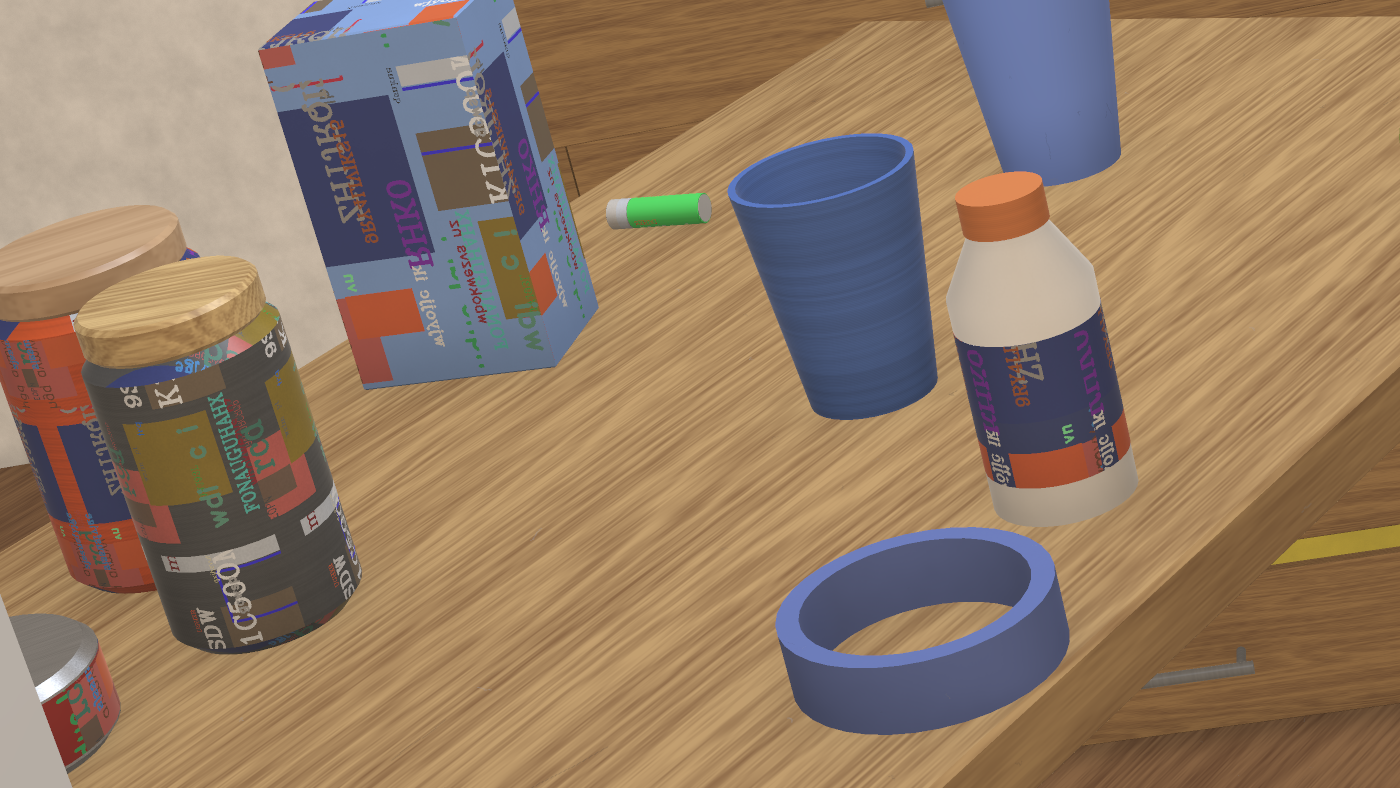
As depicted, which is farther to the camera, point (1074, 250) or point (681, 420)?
point (681, 420)

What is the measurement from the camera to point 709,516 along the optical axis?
1.135 meters

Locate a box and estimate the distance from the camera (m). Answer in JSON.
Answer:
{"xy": [431, 186], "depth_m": 1.291}

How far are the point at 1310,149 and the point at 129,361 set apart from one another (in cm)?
53.6

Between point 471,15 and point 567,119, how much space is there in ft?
3.757

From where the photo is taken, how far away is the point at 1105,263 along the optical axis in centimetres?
126.8

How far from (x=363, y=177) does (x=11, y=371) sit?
0.194m

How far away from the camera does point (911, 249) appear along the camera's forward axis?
1.164 metres

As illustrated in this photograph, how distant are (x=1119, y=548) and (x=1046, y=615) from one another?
0.080 m

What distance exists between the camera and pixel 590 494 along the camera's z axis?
1.181 m

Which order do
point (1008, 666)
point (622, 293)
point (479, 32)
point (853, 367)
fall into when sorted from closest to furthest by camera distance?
point (1008, 666) → point (853, 367) → point (479, 32) → point (622, 293)

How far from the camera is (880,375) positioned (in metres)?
1.174

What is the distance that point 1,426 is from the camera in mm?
3859

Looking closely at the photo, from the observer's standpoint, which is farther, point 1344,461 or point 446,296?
point 446,296

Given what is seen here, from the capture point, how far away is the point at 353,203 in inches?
51.37

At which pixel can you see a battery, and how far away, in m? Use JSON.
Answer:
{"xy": [659, 211], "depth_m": 1.438}

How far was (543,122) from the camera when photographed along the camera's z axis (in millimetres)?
1329

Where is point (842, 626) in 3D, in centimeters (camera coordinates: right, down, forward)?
(4.7, 7.7, 101.7)

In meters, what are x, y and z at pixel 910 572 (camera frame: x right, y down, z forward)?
(0.070, 0.059, 1.022)
